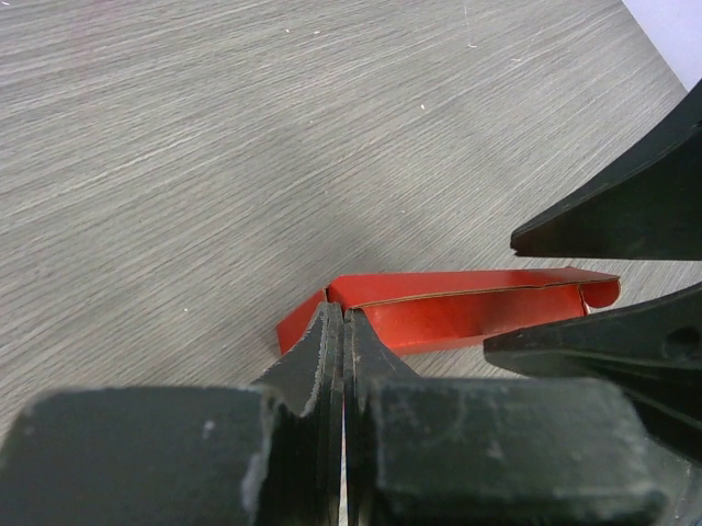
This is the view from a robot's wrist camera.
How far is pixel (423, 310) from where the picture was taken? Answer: roughly 0.169 m
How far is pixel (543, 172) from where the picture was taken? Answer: roughly 0.348 m
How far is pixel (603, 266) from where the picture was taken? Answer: roughly 0.343 m
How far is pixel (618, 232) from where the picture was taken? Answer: roughly 0.169 m
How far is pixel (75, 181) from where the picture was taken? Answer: roughly 0.208 m
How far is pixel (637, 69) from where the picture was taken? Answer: roughly 0.465 m
